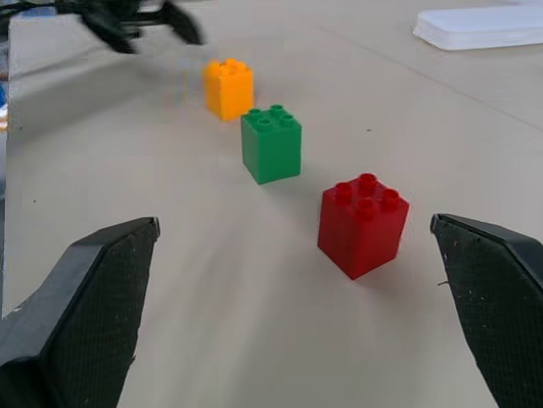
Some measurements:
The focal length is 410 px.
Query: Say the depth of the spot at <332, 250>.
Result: about 0.208 m
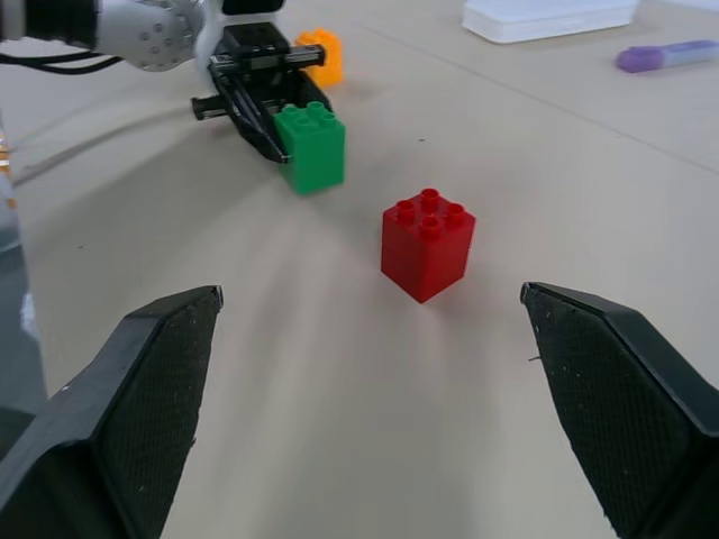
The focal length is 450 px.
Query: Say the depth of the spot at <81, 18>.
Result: about 0.295 m
